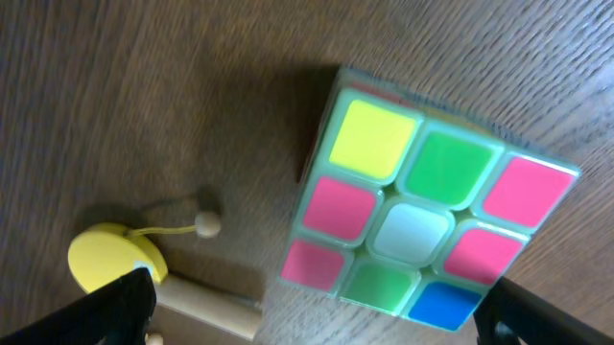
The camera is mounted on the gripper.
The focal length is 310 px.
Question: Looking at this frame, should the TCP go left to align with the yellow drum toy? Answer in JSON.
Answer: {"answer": true}

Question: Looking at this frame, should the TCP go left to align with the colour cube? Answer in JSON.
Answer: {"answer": false}

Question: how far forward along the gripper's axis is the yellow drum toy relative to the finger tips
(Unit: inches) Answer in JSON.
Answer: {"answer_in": 1.9}

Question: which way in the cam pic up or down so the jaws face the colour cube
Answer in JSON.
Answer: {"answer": "up"}

